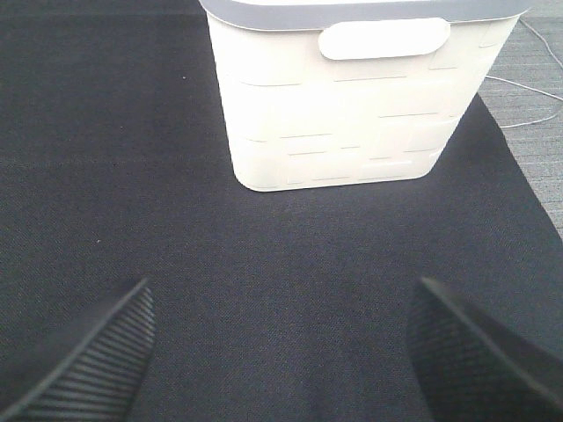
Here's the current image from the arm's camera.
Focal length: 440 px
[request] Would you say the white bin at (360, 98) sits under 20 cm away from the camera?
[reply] no
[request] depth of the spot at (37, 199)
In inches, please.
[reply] It's 17.0 in away.
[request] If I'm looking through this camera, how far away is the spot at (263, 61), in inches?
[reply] I'd estimate 12.1 in.
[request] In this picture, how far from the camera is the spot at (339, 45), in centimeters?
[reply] About 29.9 cm.
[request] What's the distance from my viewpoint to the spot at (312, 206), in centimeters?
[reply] I'd estimate 43.7 cm.
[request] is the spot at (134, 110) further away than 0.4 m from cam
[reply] yes
